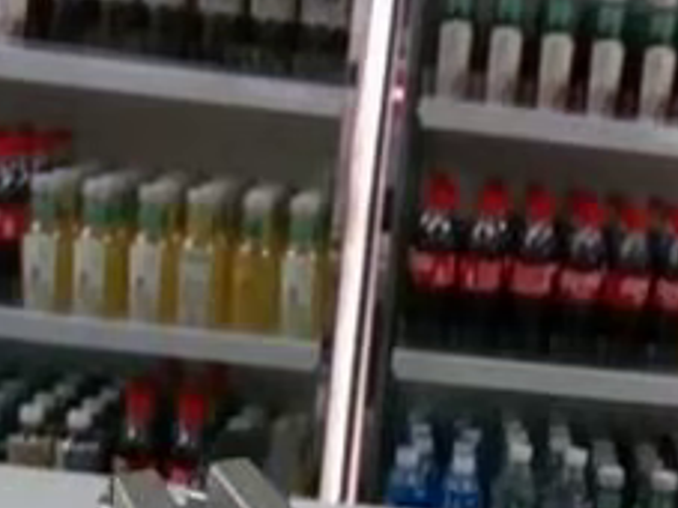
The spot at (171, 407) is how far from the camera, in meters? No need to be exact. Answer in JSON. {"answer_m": 1.54}
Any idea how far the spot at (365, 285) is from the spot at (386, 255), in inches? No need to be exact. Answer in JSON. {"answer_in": 2}
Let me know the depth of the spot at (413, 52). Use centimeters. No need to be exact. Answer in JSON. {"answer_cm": 133}
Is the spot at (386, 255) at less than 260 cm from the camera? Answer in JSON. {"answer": true}
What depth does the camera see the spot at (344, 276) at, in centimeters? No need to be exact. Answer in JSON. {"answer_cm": 130}
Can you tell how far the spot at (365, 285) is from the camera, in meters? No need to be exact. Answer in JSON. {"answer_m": 1.30}
